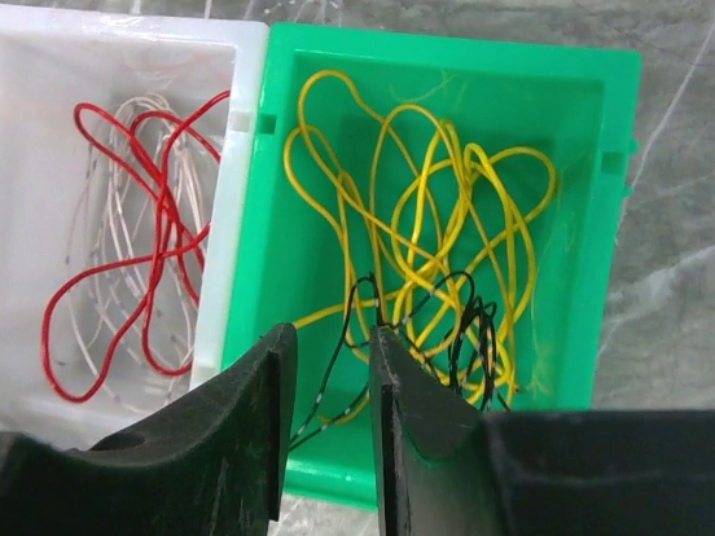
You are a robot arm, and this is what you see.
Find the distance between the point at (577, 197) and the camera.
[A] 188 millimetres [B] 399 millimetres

[A] 188 millimetres

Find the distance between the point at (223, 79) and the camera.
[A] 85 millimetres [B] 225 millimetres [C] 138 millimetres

[B] 225 millimetres

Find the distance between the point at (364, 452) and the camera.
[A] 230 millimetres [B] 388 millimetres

[A] 230 millimetres

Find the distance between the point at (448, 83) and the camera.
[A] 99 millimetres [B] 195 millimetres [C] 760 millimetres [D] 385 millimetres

[B] 195 millimetres

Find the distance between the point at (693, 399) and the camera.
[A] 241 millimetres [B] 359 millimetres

[A] 241 millimetres

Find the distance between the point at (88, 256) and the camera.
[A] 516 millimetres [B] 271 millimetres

[B] 271 millimetres

